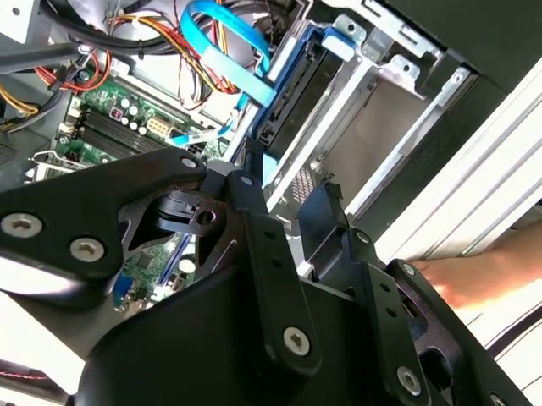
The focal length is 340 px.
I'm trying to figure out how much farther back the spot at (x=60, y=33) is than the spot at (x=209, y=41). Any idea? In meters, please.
0.115 m
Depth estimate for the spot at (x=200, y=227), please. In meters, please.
0.110 m
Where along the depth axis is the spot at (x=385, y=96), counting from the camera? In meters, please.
0.275 m
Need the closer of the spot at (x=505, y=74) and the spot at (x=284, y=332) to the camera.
the spot at (x=284, y=332)
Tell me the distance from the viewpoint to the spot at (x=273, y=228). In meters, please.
0.092 m
